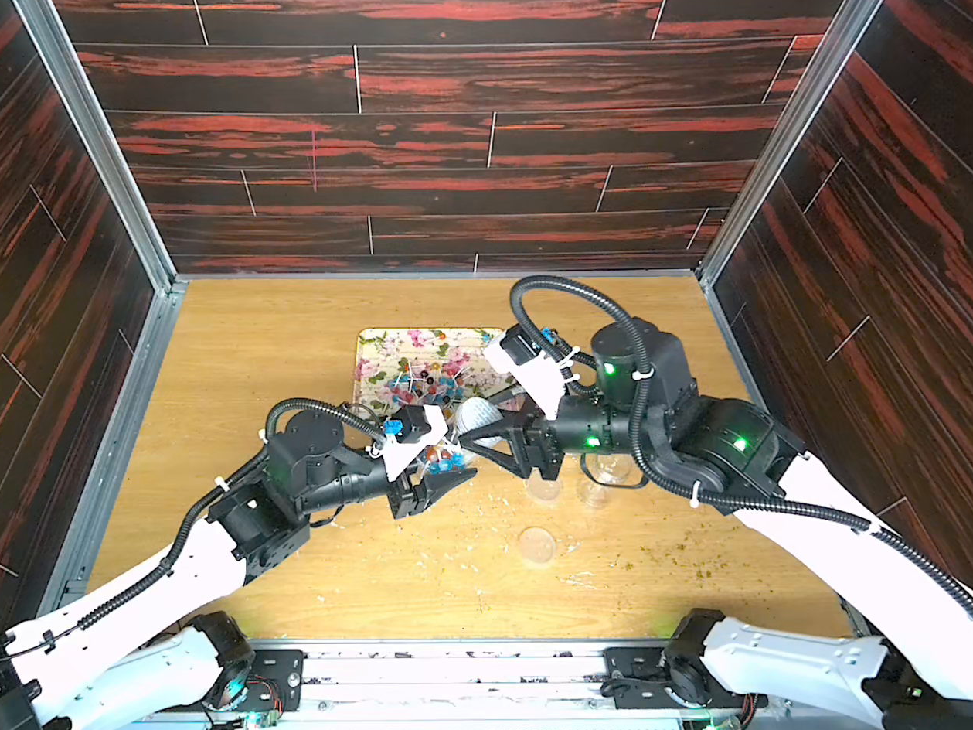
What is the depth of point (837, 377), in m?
0.885
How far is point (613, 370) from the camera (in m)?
0.463
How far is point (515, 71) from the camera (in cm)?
88.7
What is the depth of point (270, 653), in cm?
76.8
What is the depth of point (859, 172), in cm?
83.5
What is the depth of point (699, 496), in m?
0.452
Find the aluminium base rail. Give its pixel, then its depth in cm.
(386, 692), 75.1 cm
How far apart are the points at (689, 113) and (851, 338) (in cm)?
43.6
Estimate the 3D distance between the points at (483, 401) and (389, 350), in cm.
48.6
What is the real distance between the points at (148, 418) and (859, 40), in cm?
129.2
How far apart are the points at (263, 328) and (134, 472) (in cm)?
35.0
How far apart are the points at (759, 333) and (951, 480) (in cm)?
42.7
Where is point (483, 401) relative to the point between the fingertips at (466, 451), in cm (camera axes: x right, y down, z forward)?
1.4, -6.4, -4.2
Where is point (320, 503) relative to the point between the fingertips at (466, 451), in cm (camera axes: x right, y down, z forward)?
-16.0, 3.7, -7.5
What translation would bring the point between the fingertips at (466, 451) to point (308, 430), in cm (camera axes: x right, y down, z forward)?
-16.4, -4.6, -11.8
